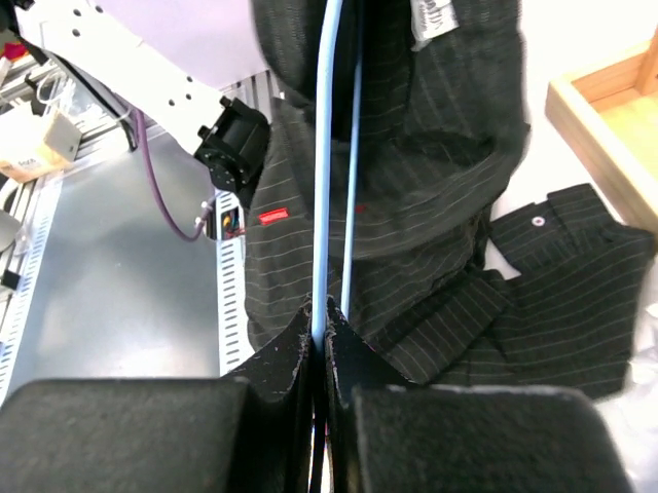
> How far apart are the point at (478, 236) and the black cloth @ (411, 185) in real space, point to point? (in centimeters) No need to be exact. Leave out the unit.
22
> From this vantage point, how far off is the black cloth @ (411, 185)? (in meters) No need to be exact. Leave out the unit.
0.22
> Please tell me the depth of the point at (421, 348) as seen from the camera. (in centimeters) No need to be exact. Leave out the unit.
34
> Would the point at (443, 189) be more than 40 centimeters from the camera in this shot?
nope
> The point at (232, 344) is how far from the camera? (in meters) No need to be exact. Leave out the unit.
0.47
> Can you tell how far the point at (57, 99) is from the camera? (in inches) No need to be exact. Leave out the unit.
37
